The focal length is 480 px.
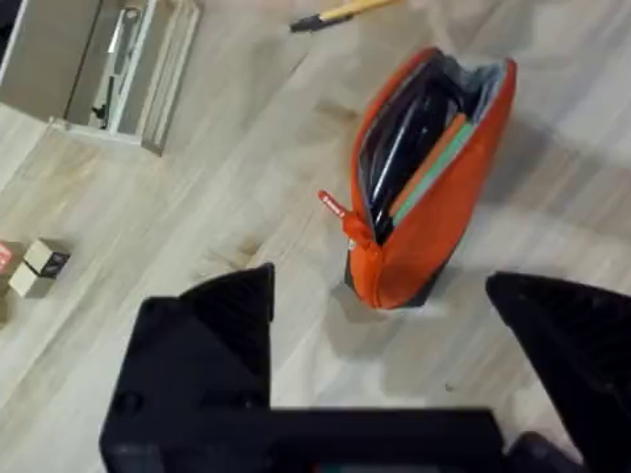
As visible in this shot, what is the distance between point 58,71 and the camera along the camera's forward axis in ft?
1.641

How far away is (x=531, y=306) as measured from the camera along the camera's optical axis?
0.179 meters

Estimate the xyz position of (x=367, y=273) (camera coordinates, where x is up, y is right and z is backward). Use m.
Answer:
(-0.030, 0.041, -0.390)

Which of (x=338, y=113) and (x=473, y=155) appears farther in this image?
(x=338, y=113)

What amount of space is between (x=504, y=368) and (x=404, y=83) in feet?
0.848

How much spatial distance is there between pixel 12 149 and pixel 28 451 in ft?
1.205

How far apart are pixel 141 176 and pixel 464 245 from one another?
1.162 feet

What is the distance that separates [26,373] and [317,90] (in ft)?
1.511

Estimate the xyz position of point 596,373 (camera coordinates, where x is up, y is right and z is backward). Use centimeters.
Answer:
(-4.0, 8.1, -14.6)

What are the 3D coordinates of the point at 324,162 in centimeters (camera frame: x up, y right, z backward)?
(7.6, 0.8, -49.4)

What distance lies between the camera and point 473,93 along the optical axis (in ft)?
1.469

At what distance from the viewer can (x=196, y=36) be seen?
1.797 feet

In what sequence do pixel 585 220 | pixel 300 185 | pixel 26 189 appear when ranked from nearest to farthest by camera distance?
pixel 585 220
pixel 300 185
pixel 26 189

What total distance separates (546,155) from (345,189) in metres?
0.183

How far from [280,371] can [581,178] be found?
326 millimetres

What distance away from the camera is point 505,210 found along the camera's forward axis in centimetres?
45.3

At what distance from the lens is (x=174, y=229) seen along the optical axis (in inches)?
20.34

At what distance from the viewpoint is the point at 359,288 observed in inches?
16.19

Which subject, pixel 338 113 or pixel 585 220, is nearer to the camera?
pixel 585 220

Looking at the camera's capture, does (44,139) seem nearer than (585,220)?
No

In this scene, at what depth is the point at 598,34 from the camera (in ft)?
1.513

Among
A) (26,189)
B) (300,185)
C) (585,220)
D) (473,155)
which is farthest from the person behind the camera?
(26,189)

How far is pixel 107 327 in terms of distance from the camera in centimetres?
51.5
